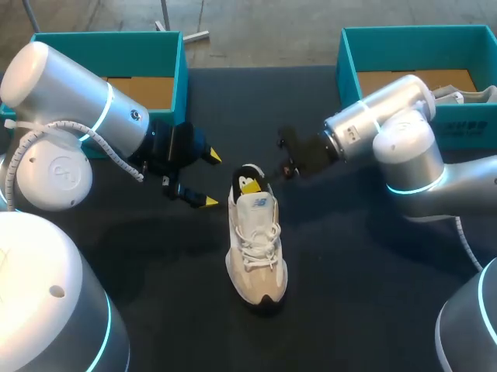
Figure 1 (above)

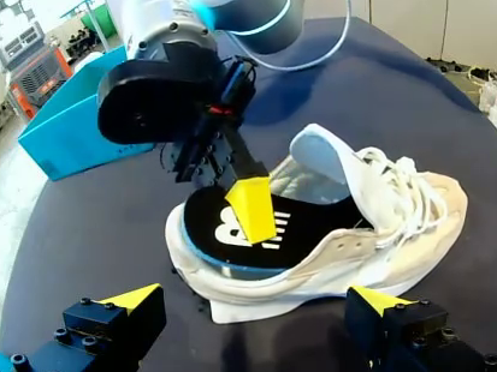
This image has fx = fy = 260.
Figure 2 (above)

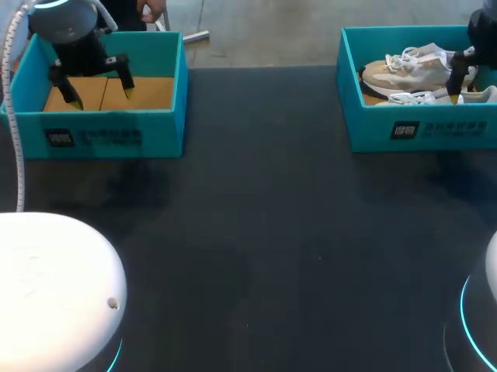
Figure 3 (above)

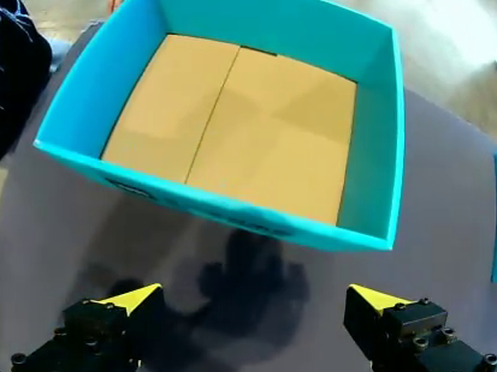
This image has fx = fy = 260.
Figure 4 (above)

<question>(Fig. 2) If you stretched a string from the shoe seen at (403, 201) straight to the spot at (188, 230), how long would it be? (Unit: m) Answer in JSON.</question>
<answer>{"result_m": 0.154}</answer>
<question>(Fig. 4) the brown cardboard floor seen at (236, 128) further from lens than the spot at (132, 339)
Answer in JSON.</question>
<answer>{"result": true}</answer>
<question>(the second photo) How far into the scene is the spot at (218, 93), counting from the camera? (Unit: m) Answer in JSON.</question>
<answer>{"result_m": 0.173}</answer>
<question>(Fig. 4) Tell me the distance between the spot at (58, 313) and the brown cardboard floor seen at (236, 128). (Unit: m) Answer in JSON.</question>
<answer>{"result_m": 0.410}</answer>
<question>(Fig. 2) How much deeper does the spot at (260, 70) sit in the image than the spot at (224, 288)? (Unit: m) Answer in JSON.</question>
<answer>{"result_m": 0.387}</answer>
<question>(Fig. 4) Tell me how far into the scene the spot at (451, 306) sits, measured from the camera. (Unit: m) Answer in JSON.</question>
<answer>{"result_m": 0.309}</answer>
